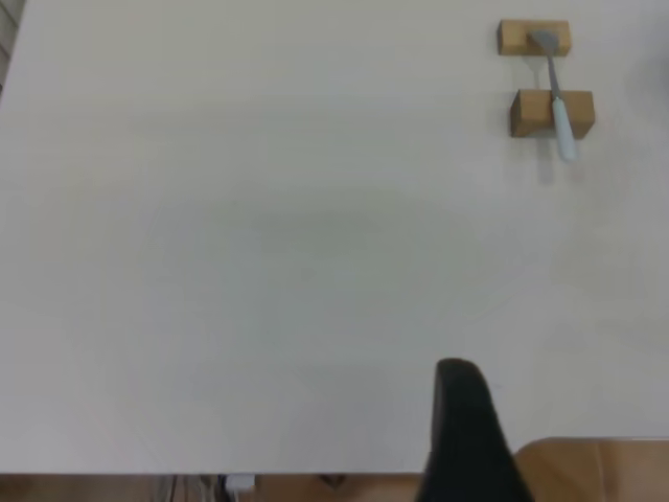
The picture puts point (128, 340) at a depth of 0.49 meters.
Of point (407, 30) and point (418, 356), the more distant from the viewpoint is point (407, 30).
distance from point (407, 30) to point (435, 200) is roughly 0.17 meters
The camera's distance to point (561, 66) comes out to 0.58 meters.
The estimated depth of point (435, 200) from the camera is 0.53 meters.
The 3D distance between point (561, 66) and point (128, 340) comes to 0.44 meters.
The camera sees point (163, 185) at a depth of 0.54 meters.
